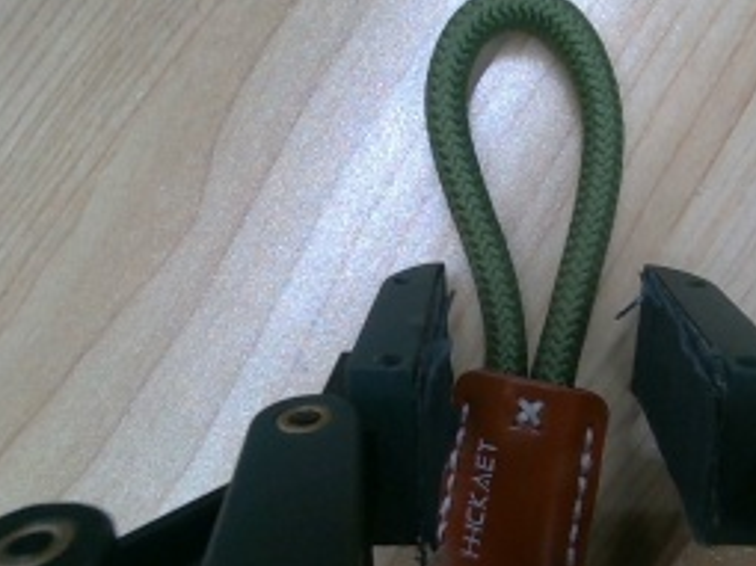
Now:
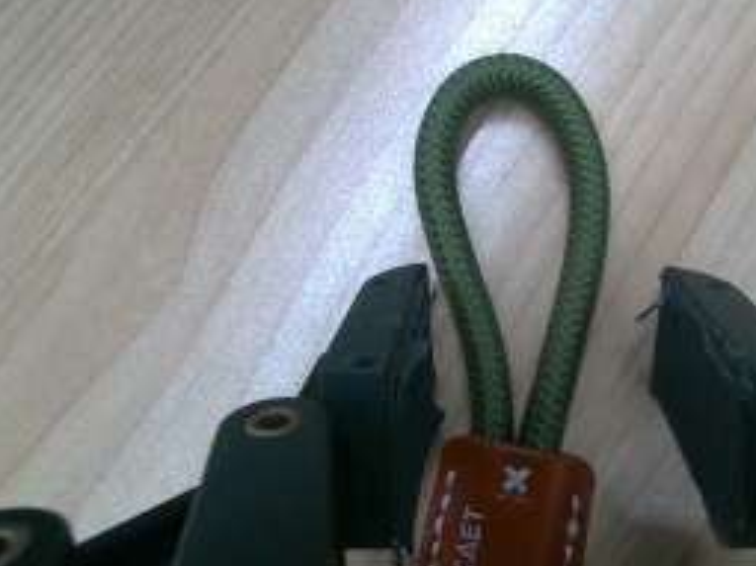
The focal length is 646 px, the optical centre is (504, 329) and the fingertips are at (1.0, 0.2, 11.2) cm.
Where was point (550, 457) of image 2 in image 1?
[563, 390]
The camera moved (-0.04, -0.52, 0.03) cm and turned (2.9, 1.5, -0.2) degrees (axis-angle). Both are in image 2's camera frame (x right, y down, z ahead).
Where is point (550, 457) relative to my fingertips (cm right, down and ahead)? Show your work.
In image 1: (563, 390)
Lens distortion: small
Corrected for the turn = (563, 390) rotated by (-2.9, -1.5, 0.2) degrees = (546, 423)
Disparity in y = 423 - 457 = -34 px
Pixels from centre = 423 - 329 = 94 px
Depth = (focal length * move down - pixels from centre * move ahead) / disparity = (646 * (-0.52) - 94 * 0.03) / (-34) = (-335.92 - 2.82) / (-34) = -338.74 / (-34) = 10.0 cm
Right of the camera = (x - centre x) * depth / focal length = (550 - 504) * 10.0 / 646 = 0.7 cm
Down from the camera = (y - centre y) * depth / focal length = (457 - 329) * 10.0 / 646 = 2.0 cm
Offset = (right, down, depth) - fingertips = (0.7, 2.0, 10.0) - (1.0, 0.2, 11.2) = (-0.3, 1.8, -1.2) cm
Would the fingertips close on that exact spot? maybe
